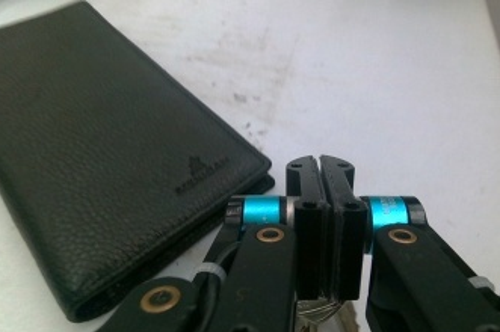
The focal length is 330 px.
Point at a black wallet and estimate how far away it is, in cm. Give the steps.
Location: (97, 159)
Edges: (5, 200), (166, 72)
Span in pixels = √((166 - 5)² + (200 - 72)²) = 206 px
Real span ≈ 9.4 cm
Depth = focal length × real span / span in pixels = 330 × 9.4 / 206 = 15.1 cm
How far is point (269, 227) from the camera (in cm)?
7.9
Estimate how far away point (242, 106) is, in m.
0.192
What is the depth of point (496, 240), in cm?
14.9
